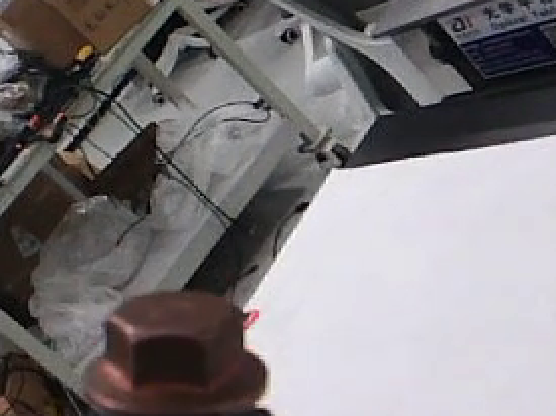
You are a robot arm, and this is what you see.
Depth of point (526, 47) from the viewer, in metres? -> Somewhere near 0.82 meters.
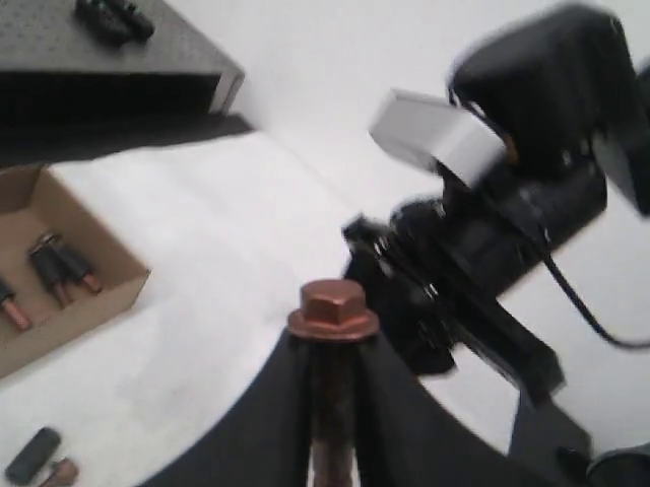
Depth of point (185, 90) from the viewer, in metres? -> Somewhere near 0.73 meters.
